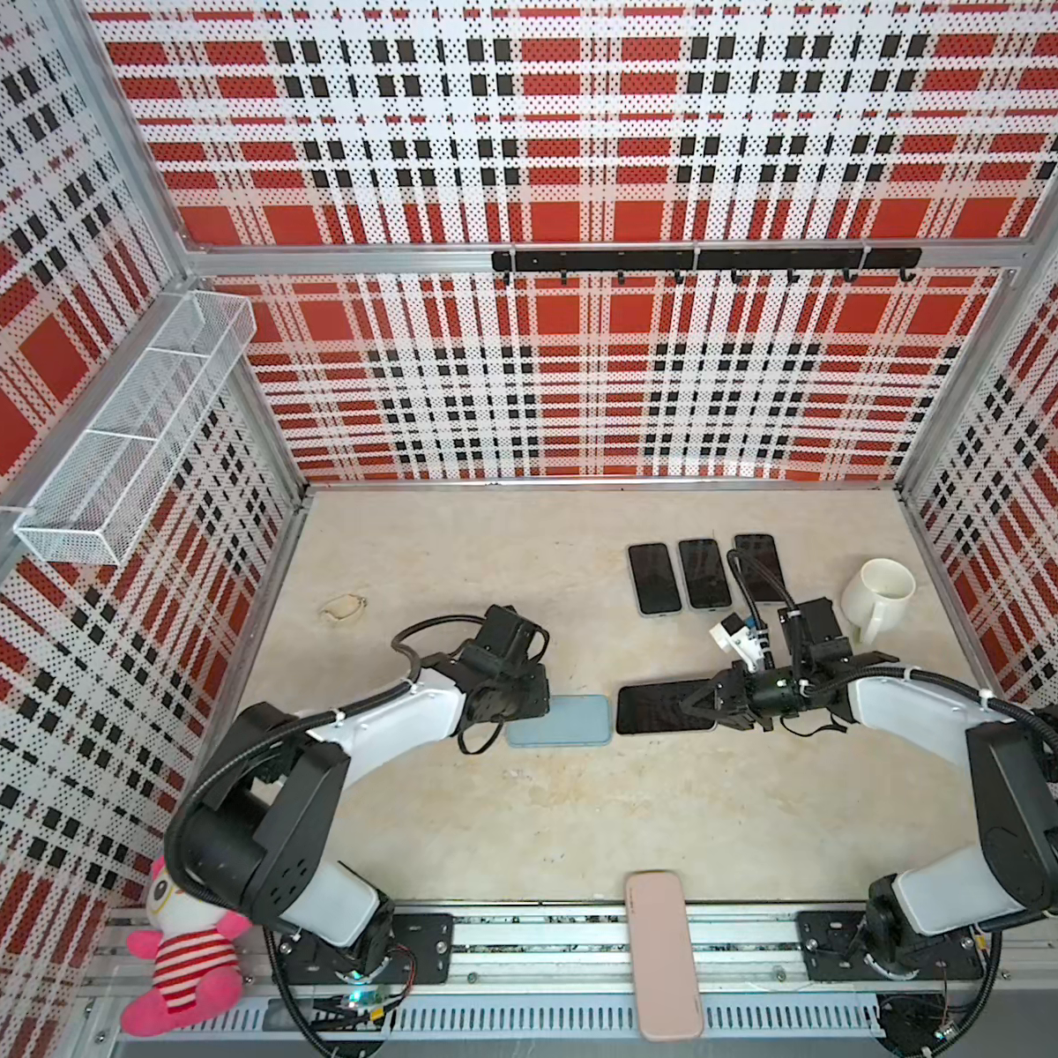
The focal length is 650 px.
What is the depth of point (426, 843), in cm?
83.2
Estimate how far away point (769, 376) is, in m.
1.108
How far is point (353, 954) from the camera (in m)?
0.641
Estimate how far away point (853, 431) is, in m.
1.192
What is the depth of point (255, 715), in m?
0.481
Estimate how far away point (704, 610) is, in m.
1.046
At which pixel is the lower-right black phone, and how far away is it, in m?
(707, 586), 1.067 m
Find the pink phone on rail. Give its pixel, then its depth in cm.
(666, 980), 71.1 cm
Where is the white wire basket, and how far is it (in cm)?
(98, 491), 70.8 cm
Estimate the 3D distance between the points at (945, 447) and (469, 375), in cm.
85.0
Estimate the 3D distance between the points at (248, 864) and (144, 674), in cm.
53.4
